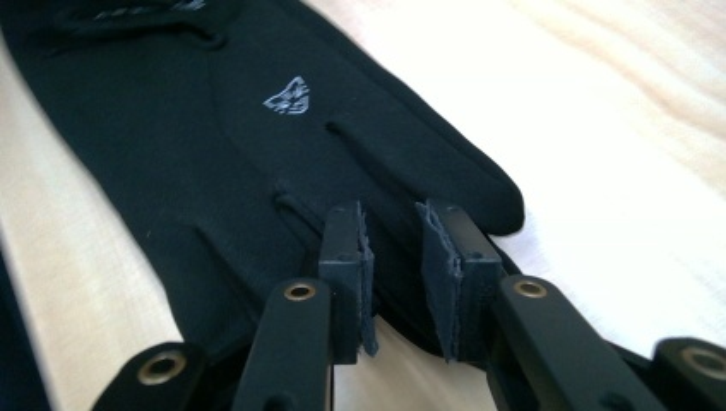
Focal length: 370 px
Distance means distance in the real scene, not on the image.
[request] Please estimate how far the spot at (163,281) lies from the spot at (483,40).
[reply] 147 mm
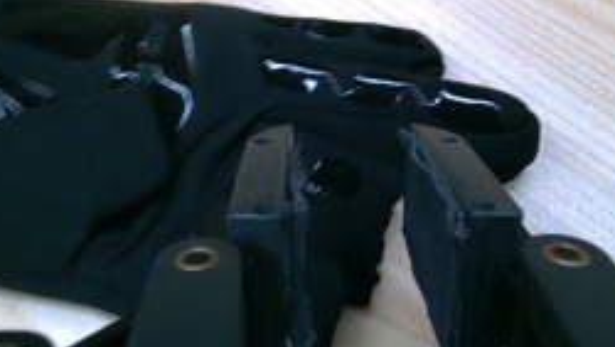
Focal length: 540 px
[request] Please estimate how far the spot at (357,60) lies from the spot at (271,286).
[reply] 88 mm
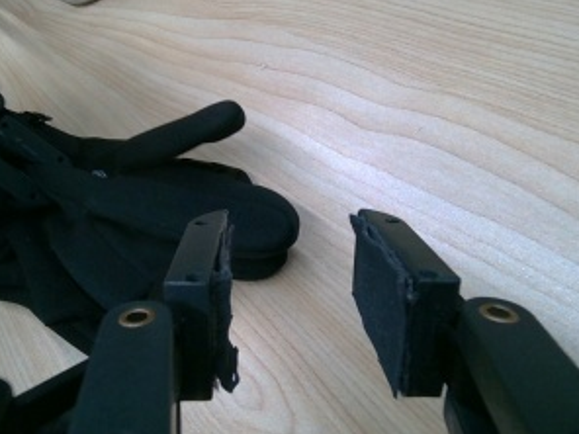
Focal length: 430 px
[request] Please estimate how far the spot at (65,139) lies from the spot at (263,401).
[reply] 158 mm
